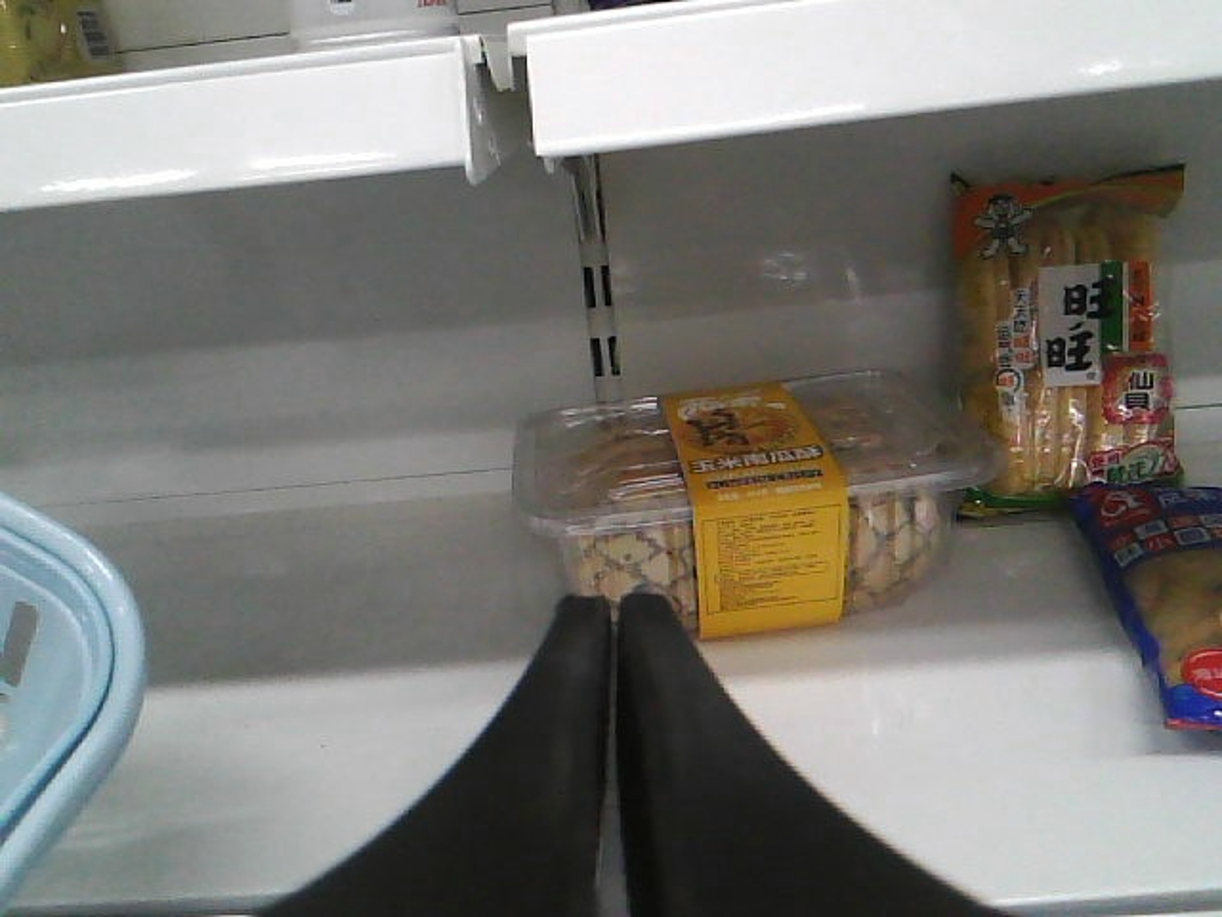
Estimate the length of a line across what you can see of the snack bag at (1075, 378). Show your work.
True span ≈ 17.7 cm
Edge pixels: (1068, 182), (1079, 486)
Span in the image = sqrt((1079 - 1068)^2 + (486 - 182)^2) = 304 px
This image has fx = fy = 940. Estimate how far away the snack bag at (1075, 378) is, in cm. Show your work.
Distance = focal length * true span / span in the image = 940 * 17.7 / 304 = 54.7 cm
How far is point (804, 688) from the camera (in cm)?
44.7
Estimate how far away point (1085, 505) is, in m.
0.53
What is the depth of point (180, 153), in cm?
24.9
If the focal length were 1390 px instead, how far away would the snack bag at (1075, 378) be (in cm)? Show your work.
Distance = focal length * true span / span in the image = 1390 * 17.7 / 304 = 80.9 cm
